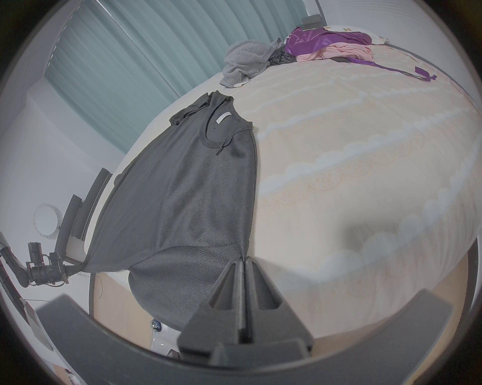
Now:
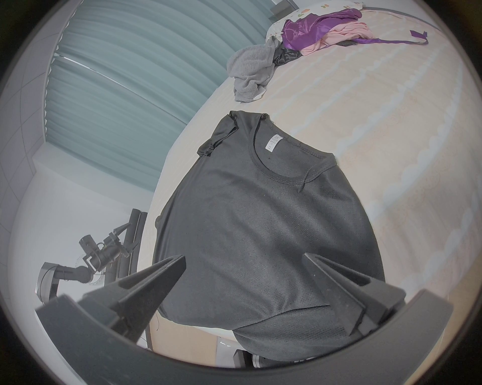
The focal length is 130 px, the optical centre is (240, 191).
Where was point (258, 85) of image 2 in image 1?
[244, 75]
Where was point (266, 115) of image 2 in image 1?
[231, 98]
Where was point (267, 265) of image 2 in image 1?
[168, 211]
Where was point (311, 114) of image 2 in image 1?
[265, 101]
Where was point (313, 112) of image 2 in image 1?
[267, 99]
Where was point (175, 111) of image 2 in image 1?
[173, 83]
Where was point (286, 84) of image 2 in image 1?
[264, 79]
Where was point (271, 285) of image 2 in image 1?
[163, 229]
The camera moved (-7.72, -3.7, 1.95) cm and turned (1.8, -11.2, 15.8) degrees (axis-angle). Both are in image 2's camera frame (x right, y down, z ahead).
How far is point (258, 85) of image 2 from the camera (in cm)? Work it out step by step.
Same point in image 1: (244, 75)
Lens distortion: too large to triangulate
Depth by eye ≈ 31.1 cm
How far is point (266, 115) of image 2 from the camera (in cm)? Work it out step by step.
Same point in image 1: (231, 98)
Lens distortion: too large to triangulate
Depth by eye ≈ 24.6 cm
